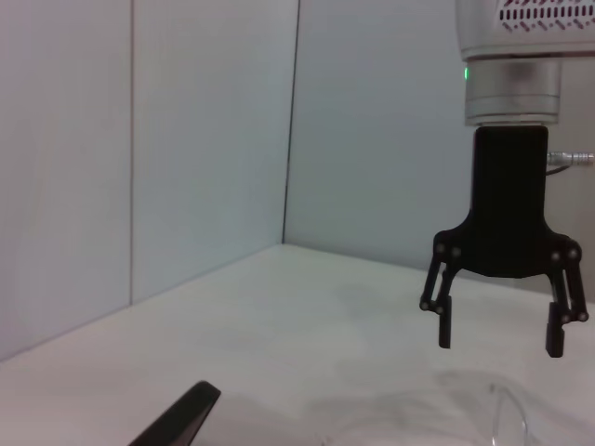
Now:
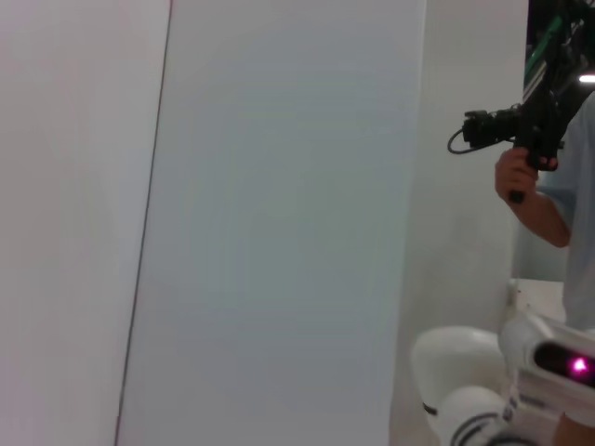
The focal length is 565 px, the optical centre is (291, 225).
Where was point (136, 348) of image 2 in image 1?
[295, 142]
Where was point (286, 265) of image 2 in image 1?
[429, 59]
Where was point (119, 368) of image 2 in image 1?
[283, 158]
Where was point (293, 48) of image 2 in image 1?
out of view
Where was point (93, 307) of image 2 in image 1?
[257, 102]
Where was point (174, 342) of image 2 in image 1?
[327, 136]
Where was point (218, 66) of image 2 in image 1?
out of view
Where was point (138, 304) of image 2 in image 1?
[295, 103]
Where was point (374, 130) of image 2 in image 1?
out of view
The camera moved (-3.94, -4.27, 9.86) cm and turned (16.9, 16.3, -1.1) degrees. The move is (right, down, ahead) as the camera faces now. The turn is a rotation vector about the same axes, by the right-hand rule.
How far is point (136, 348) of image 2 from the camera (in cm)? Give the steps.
Same point in image 1: (295, 142)
Lens distortion: small
Corrected for the turn = (295, 142) rotated by (-16.9, -16.3, 1.1) degrees = (129, 310)
Parallax in y = 310 - 348 = -38 px
Pixels from centre = 310 - 225 = 85 px
Depth = (focal length * move down - pixels from centre * move ahead) / parallax = (565 * (-4.27) - 85 * 9.86) / (-38) = (-2412.55 - 838.1) / (-38) = -3250.65 / (-38) = 85.5 cm
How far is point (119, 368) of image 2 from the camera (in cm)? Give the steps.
Same point in image 1: (283, 158)
Lens distortion: small
Corrected for the turn = (283, 158) rotated by (-16.9, -16.3, 1.1) degrees = (115, 326)
Parallax in y = 326 - 368 = -42 px
Pixels from centre = 326 - 225 = 101 px
Depth = (focal length * move down - pixels from centre * move ahead) / parallax = (565 * (-4.27) - 101 * 9.86) / (-42) = (-2412.55 - 995.86) / (-42) = -3408.41 / (-42) = 81.2 cm
